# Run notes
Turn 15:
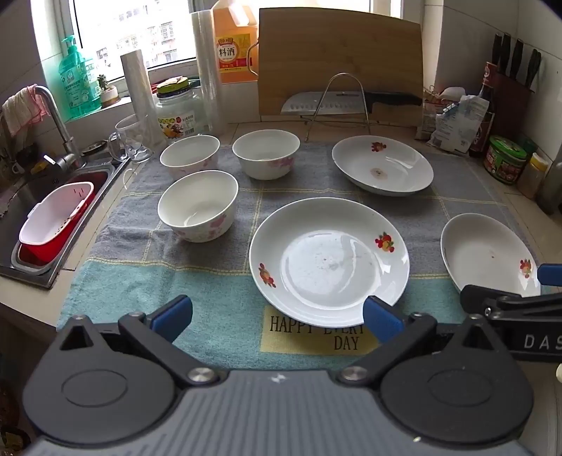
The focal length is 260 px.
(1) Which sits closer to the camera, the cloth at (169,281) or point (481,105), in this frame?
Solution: The cloth at (169,281).
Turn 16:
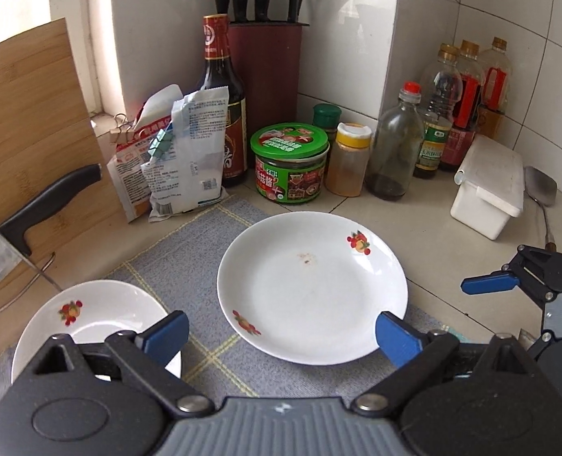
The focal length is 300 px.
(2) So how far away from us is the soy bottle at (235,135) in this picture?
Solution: Approximately 38.2 centimeters.
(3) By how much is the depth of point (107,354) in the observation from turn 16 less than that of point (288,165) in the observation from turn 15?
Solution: 32.4 centimeters.
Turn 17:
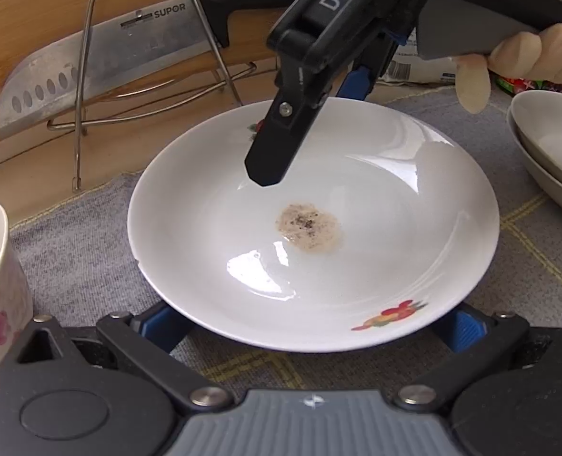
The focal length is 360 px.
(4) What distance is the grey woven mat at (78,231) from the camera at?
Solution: Approximately 19.9 centimeters.
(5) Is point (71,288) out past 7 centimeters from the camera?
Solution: Yes.
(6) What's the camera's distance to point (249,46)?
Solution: Approximately 25.9 centimeters.
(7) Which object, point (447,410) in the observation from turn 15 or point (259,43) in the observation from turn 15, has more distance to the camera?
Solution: Point (259,43) in the observation from turn 15.
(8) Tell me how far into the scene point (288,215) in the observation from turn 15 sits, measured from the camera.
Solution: Approximately 33.2 centimeters.
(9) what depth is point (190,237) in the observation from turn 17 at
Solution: Approximately 16.1 centimeters.
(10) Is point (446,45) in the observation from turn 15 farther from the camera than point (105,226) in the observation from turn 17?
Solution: Yes.
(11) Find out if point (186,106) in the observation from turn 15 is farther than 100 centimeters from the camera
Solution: No.
